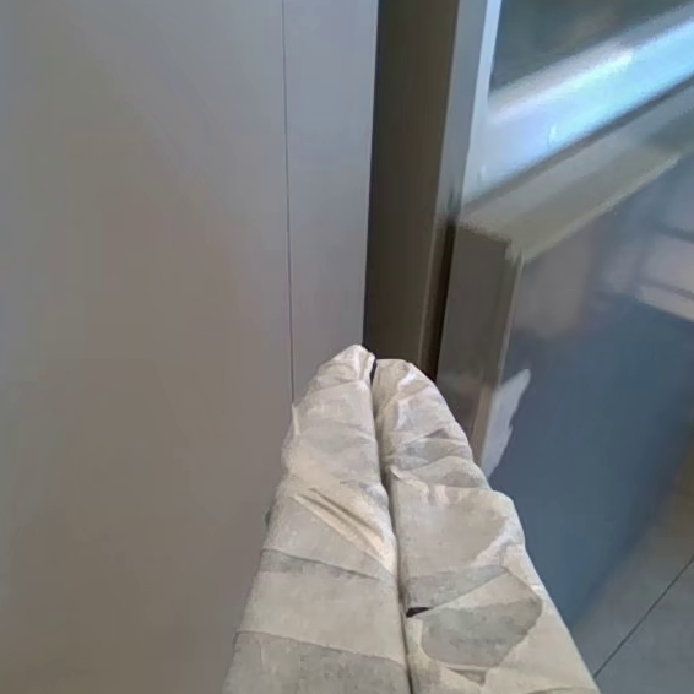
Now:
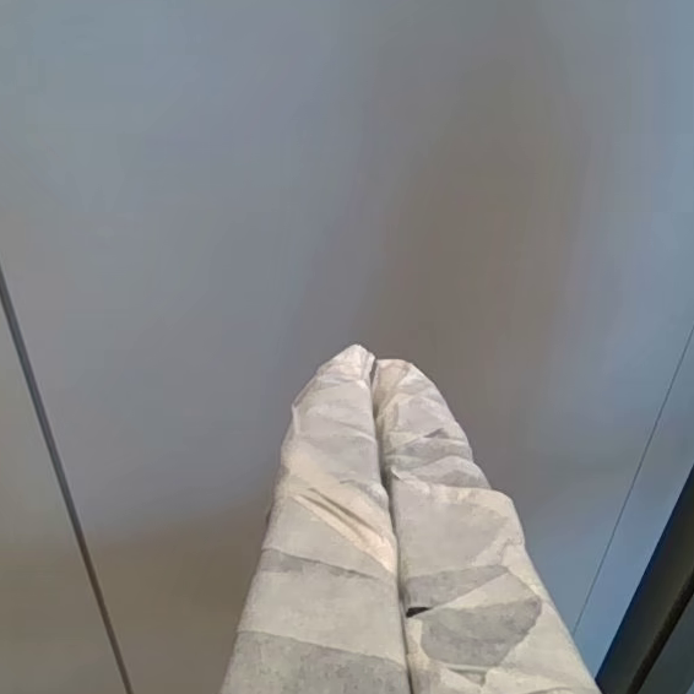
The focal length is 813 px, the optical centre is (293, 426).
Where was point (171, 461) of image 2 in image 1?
out of view
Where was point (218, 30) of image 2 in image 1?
out of view
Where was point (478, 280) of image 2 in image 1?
[10, 530]
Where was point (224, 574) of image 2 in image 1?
out of view
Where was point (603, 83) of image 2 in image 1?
[65, 298]
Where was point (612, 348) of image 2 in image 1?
[213, 510]
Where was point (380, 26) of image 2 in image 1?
out of view
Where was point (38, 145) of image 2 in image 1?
out of view
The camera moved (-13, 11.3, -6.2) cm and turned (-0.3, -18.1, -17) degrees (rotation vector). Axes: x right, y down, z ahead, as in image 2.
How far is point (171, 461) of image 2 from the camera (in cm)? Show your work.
Match in image 1: out of view, so can't triangulate
Depth ≈ 49.3 cm
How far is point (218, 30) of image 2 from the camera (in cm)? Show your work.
Match in image 1: out of view, so can't triangulate
Depth ≈ 34.0 cm
